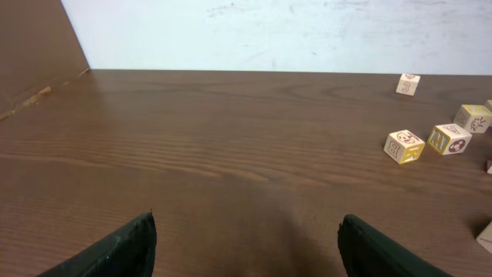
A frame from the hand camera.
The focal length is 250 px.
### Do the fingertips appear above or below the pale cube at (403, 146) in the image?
Below.

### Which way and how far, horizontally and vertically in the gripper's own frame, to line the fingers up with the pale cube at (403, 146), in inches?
Right by 7.6 inches, down by 2.8 inches.

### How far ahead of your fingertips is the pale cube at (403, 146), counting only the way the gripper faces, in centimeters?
20.1 centimeters.

